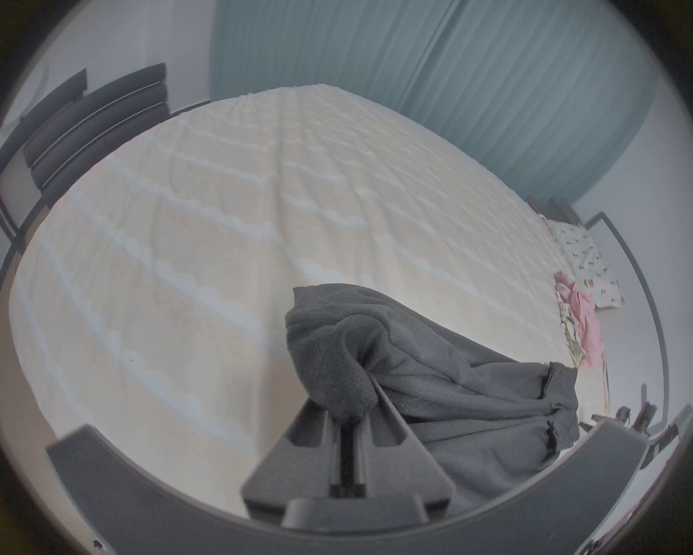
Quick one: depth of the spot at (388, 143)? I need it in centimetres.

41.4 cm.

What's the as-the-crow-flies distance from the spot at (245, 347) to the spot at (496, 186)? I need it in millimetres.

1067 mm.

